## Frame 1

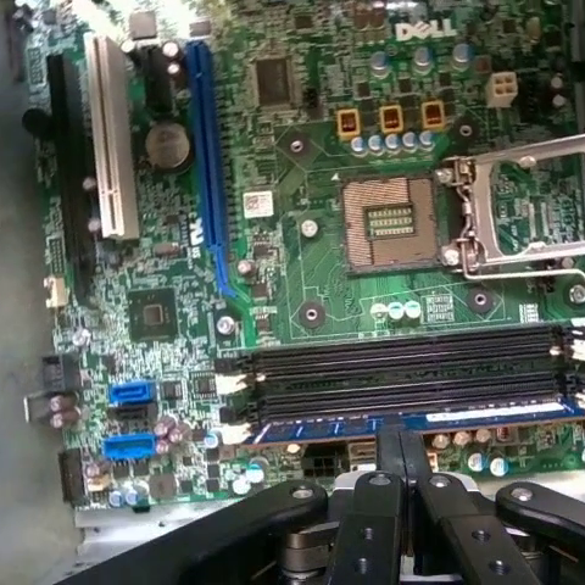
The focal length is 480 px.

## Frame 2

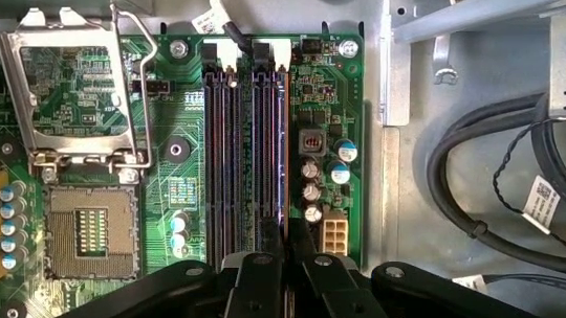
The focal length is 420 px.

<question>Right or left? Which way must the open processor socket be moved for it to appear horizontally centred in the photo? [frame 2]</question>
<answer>Right</answer>
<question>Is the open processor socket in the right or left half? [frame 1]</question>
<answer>Right</answer>
